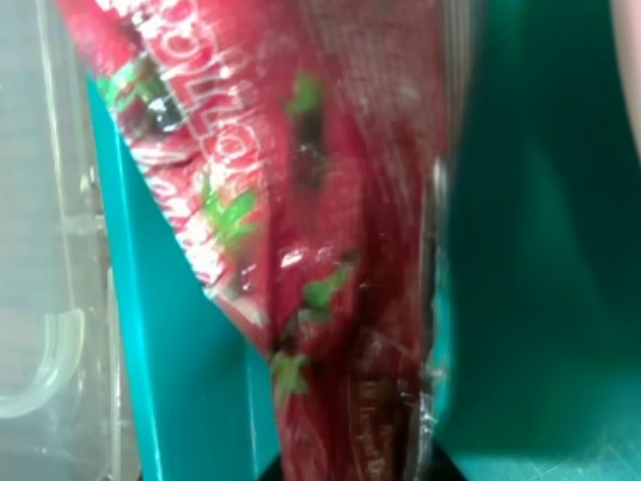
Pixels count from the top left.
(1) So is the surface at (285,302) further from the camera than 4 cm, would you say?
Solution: yes
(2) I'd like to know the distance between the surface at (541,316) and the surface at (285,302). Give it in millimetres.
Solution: About 42 mm apart.
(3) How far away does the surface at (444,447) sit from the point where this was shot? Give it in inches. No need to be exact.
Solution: The camera is 4 in from the surface at (444,447).
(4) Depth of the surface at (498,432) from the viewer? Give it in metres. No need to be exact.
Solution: Its depth is about 0.09 m.
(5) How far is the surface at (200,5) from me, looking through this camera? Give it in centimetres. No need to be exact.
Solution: That's 7 cm.
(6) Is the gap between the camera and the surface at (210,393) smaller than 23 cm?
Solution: yes
